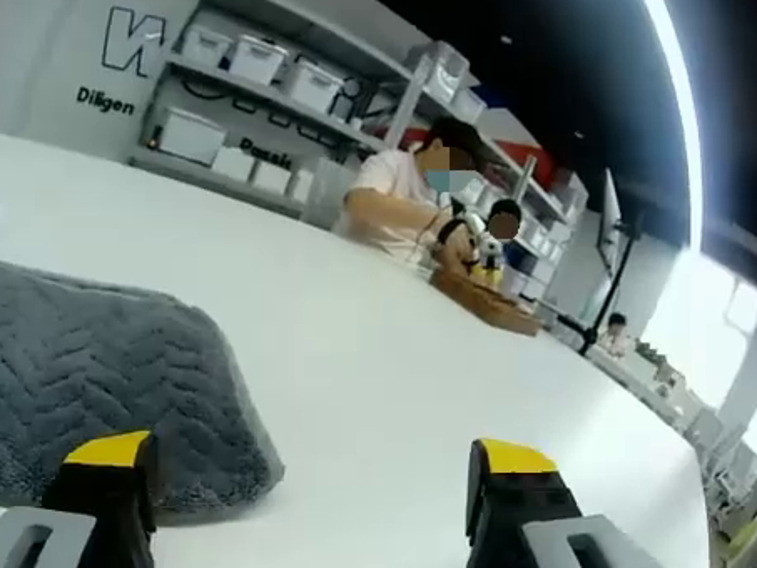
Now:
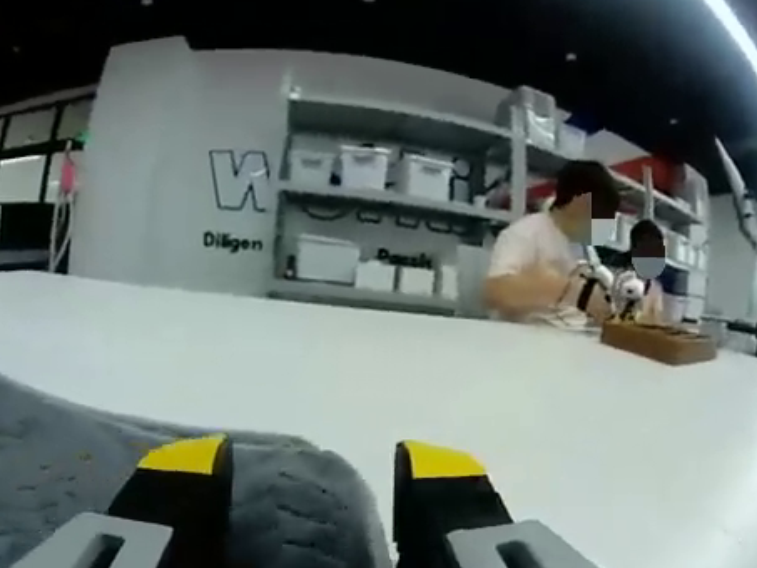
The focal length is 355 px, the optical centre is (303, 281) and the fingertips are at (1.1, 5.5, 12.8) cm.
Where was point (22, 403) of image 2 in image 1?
out of view
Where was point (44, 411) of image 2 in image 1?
out of view
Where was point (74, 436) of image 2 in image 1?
[0, 290]
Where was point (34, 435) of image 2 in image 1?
out of view
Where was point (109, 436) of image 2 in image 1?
[28, 287]
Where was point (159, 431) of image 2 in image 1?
[65, 282]
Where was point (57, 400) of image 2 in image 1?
out of view
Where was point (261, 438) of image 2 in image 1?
[143, 293]
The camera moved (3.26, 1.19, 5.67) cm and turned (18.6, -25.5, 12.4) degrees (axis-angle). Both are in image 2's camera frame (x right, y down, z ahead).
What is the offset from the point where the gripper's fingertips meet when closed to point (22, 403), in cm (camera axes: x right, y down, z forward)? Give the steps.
Same point in image 1: out of view, so can't triangulate
Estimated depth ≈ 16.0 cm
Right of the camera ≈ -17.6 cm
Down from the camera ≈ 7.7 cm
From the fingertips = (right, down, depth) - fingertips = (-17.6, 7.7, 16.0) - (1.1, 5.5, 12.8) = (-18.7, 2.2, 3.2) cm
Between the fingers? no
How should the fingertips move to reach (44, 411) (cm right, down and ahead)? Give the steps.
Same point in image 1: out of view, so can't triangulate
Estimated depth ≈ 16.1 cm
Right of the camera ≈ -15.7 cm
Down from the camera ≈ 7.9 cm
From the fingertips = (right, down, depth) - fingertips = (-15.7, 7.9, 16.1) - (1.1, 5.5, 12.8) = (-16.8, 2.4, 3.3) cm
Between the fingers? no
